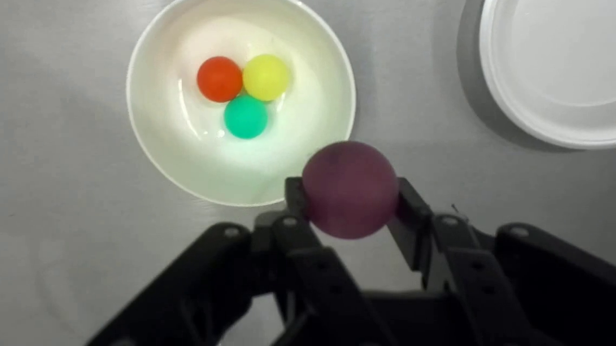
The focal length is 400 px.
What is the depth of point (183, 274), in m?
0.10
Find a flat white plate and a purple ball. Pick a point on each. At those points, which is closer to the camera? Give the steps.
Flat white plate: pixel (561, 36), depth ≈ 34.9 cm
Purple ball: pixel (349, 190), depth ≈ 15.4 cm
Compare the depths: 15.4 < 34.9
Answer: purple ball
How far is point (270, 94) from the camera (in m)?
0.34
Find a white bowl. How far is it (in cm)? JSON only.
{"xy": [312, 101], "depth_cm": 35.7}
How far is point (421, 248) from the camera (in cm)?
13.3
